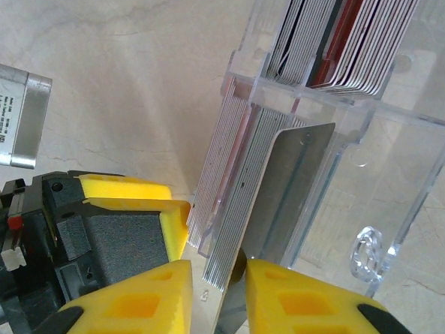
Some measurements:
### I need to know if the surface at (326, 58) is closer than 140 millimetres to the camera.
yes

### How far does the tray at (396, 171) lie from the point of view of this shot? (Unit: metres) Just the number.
0.173

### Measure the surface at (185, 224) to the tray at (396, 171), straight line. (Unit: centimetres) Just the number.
12.6

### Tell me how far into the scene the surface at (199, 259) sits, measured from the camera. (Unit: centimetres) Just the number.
22.7

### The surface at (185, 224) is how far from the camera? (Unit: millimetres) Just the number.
171

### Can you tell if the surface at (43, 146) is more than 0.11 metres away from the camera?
yes

